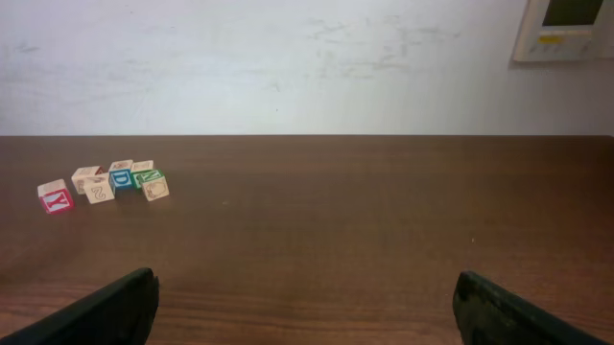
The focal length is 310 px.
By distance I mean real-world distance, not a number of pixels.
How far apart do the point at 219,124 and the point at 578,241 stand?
0.582m

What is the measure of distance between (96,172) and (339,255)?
372mm

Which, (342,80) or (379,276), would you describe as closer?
(379,276)

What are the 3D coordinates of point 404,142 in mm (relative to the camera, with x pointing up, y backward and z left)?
(56, -597, -192)

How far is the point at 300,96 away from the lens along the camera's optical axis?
1.933 ft

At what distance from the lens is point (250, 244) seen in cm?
35.8

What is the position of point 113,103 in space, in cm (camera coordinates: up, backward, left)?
(13.4, -61.6, 38.0)

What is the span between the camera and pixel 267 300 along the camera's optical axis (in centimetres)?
29.2

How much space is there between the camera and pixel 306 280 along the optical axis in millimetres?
311

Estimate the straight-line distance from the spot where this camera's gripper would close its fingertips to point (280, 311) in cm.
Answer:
20.9

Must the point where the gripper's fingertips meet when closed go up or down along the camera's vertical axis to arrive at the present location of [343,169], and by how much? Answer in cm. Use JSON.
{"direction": "up", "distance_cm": 3.8}

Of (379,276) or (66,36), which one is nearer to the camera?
(379,276)

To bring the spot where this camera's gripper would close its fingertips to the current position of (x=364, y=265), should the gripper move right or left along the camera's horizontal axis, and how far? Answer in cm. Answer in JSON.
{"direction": "right", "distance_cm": 6.3}

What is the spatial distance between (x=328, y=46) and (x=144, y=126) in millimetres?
403

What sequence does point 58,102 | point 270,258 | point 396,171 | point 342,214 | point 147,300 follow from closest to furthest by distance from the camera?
point 147,300 < point 270,258 < point 342,214 < point 396,171 < point 58,102

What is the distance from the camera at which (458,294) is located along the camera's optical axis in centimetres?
9.3

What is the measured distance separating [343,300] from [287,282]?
59 mm

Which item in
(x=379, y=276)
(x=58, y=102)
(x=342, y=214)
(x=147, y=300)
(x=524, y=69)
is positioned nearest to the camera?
(x=147, y=300)

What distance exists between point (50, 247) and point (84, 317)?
391mm

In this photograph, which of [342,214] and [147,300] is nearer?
[147,300]

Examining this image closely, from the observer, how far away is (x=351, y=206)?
420 mm

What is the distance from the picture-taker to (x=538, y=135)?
0.604 meters

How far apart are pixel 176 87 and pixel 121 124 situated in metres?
0.152

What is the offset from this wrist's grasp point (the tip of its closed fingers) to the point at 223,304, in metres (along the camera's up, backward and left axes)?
(-0.089, -0.194, 0.075)

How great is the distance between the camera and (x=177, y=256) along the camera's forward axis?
0.345 meters

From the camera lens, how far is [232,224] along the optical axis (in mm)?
390

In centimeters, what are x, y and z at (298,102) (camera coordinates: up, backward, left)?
(13.2, -59.5, 1.0)
